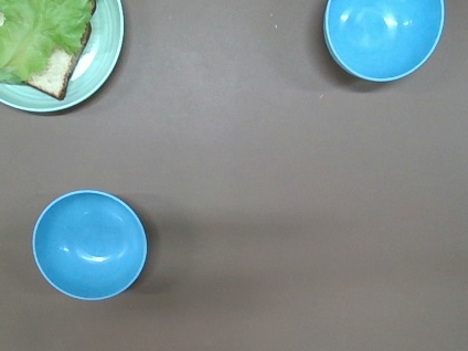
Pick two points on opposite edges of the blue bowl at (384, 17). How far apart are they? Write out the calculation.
Physical size: about 12.9 cm
Edges: (325, 17), (443, 17)
Size in the image = 443 - 325 = 118 px
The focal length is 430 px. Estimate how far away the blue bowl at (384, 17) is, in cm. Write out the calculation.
Distance from the camera = focal length * physical size / size in the image = 430 * 12.9 / 118 = 47.0 cm
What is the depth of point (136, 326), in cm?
58.4
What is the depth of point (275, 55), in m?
0.520
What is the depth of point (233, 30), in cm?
51.3
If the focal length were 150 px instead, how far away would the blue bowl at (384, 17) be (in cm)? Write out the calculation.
Distance from the camera = focal length * physical size / size in the image = 150 * 12.9 / 118 = 16.4 cm
